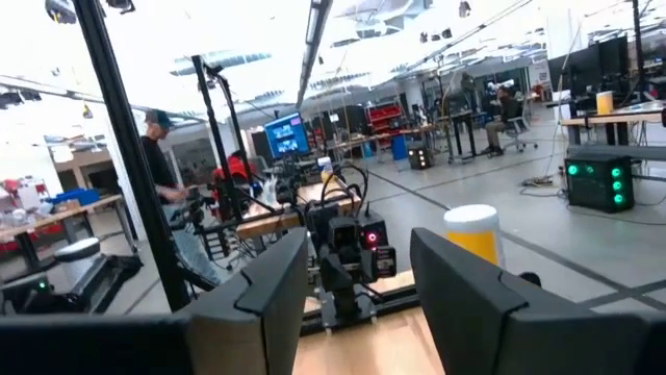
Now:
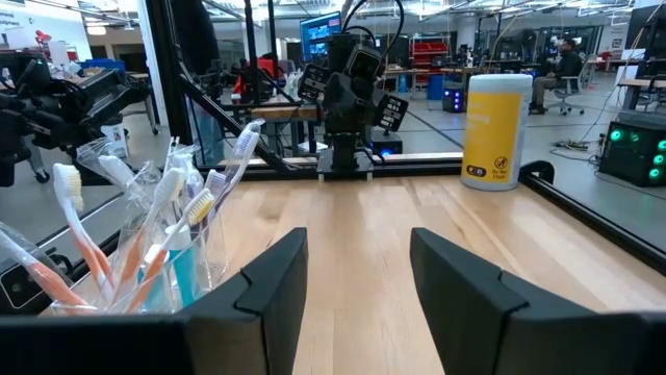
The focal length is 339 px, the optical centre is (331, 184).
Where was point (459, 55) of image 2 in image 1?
[413, 115]
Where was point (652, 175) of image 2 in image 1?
[618, 201]
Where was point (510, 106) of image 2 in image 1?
[487, 243]
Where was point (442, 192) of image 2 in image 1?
hidden
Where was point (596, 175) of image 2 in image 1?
[569, 209]
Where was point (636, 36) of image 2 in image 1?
[559, 81]
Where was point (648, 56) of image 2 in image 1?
[575, 96]
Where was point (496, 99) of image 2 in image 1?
[474, 239]
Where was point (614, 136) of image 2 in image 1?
[572, 171]
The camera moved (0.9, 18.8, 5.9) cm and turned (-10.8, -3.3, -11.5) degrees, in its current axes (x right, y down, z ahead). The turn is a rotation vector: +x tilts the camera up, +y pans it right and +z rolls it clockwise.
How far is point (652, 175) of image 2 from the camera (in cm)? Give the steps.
Same point in image 1: (618, 201)
Lens distortion: small
Corrected for the turn = (618, 201) rotated by (10.8, 3.3, 11.5) degrees = (647, 198)
Shift in y = 198 - 175 = 23 px
Pixels from centre = 198 - 184 = 14 px
Depth = (focal length · move down - pixels from centre · move ahead) / shift = (339 · 18.8 - 14 · 5.9) / 23 = (6373.2 - 82.6) / 23 = 6290.6 / 23 = 273.5 cm
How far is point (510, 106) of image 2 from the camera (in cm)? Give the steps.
Same point in image 1: (487, 243)
Lens distortion: small
Corrected for the turn = (487, 243) rotated by (10.8, 3.3, 11.5) degrees = (498, 211)
Shift in y = 211 - 106 = 105 px
Pixels from centre = 211 - 184 = 27 px
Depth = (focal length · move down - pixels from centre · move ahead) / shift = (339 · 18.8 - 27 · 5.9) / 105 = (6373.2 - 159.3) / 105 = 6213.9 / 105 = 59.2 cm
